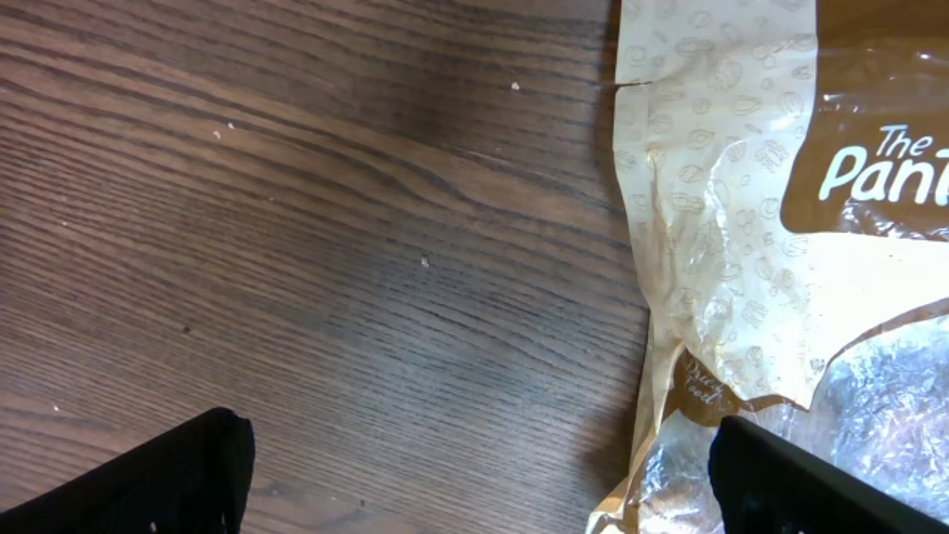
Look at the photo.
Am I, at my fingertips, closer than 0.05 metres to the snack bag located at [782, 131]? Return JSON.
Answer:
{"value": false}
